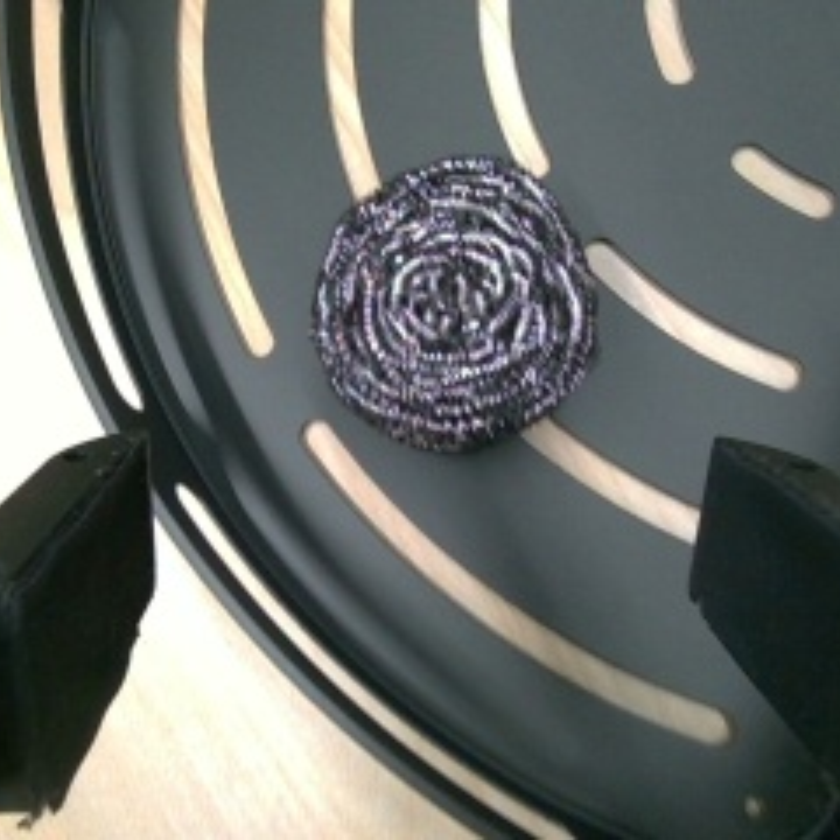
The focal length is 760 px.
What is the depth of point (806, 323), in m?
0.174
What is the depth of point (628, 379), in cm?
17.9
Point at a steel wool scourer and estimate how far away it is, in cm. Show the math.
Location: (456, 302)
Edge pixels: (408, 174), (496, 440)
Span in the image = √((496 − 408)² + (440 − 174)²) = 280 px
Real span ≈ 5.7 cm
Distance from the camera = focal length × real span / span in the image = 760 × 5.7 / 280 = 15.5 cm
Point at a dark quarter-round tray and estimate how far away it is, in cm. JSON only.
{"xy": [834, 106], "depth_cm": 17.7}
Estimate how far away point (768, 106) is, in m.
0.180
